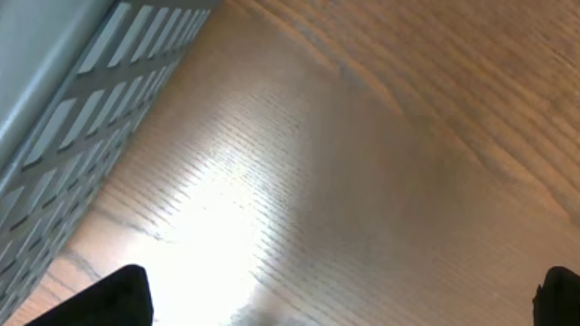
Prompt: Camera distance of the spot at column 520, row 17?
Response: 34.3 cm

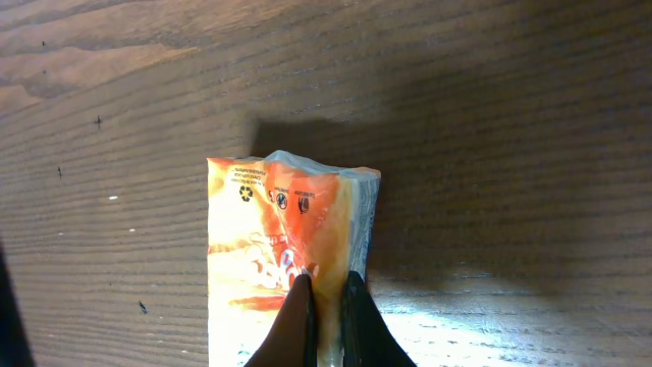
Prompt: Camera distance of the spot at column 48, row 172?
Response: 16.5 cm

